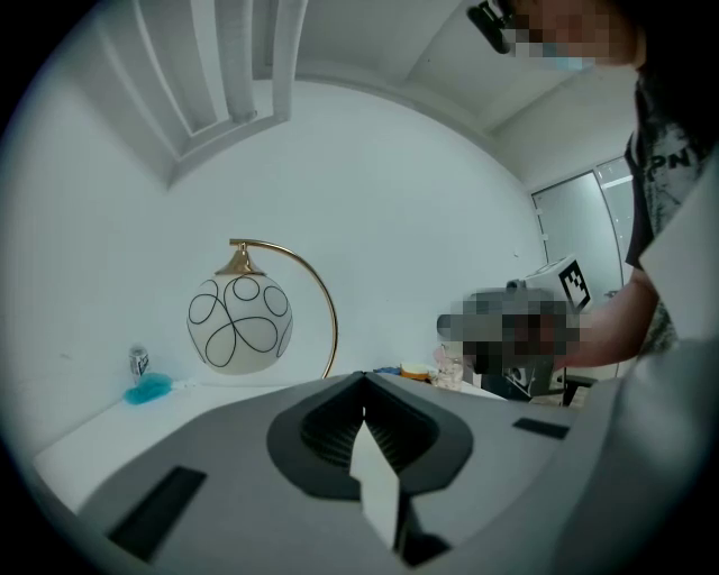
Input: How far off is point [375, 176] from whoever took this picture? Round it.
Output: 72cm.
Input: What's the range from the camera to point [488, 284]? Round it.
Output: 93cm.
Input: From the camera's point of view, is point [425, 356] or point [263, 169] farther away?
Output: Point [425, 356].
